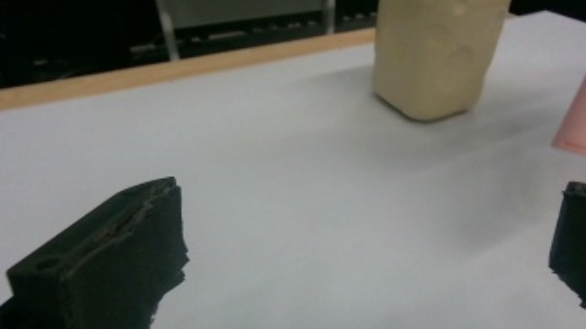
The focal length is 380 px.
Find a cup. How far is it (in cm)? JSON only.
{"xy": [443, 9], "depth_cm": 26.0}
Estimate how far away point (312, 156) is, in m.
0.284
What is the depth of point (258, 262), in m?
0.208
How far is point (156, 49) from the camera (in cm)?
162.8
